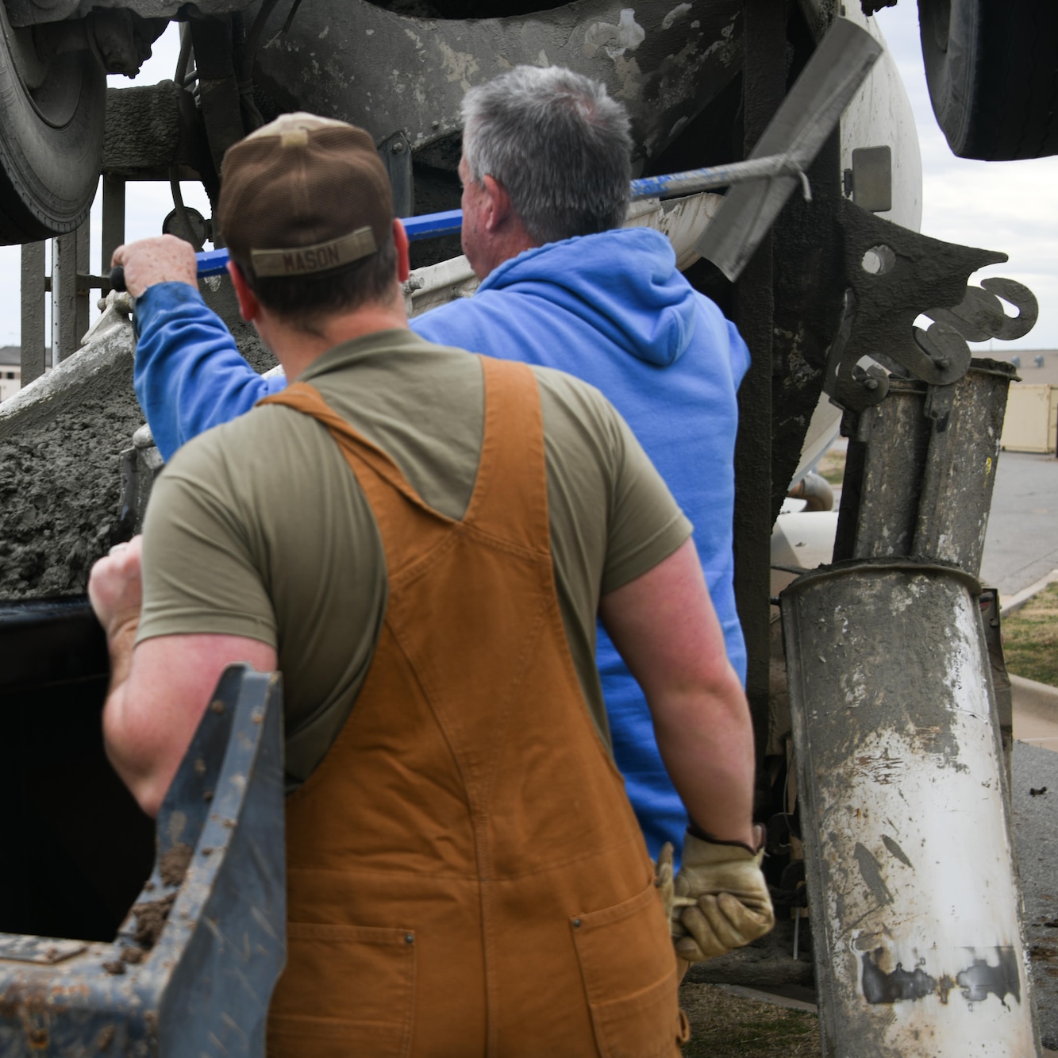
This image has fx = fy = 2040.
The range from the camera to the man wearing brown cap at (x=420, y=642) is 186 cm.
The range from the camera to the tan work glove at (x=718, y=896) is 218 cm.
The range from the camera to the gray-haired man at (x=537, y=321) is 225 cm.
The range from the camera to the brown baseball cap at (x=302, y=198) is 191 cm.
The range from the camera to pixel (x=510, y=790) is 190 cm.
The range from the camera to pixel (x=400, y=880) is 187 cm.
